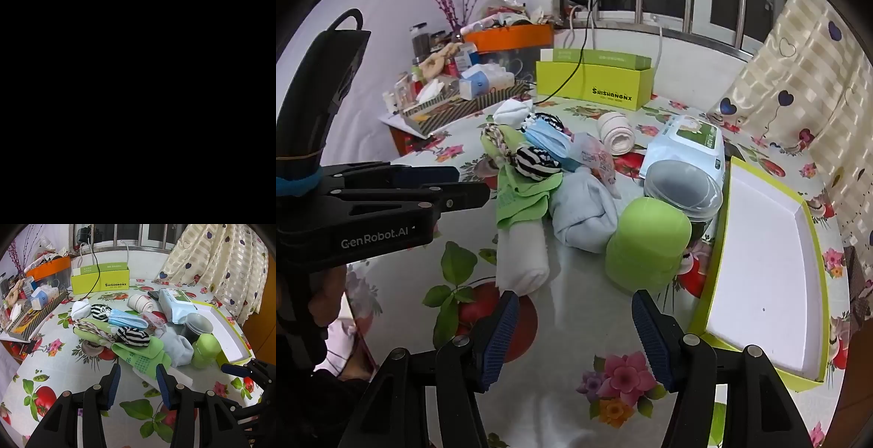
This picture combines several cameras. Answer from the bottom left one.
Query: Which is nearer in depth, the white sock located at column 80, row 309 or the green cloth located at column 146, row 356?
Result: Should be the green cloth.
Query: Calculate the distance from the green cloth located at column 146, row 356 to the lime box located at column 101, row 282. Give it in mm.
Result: I'd say 402mm.
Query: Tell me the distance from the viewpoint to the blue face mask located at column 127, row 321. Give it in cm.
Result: Roughly 21.6cm.
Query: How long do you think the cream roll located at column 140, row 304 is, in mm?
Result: It comes to about 78mm.
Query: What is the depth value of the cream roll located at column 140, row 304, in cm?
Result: 28.0cm.
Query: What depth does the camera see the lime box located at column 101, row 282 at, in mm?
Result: I'd estimate 401mm.
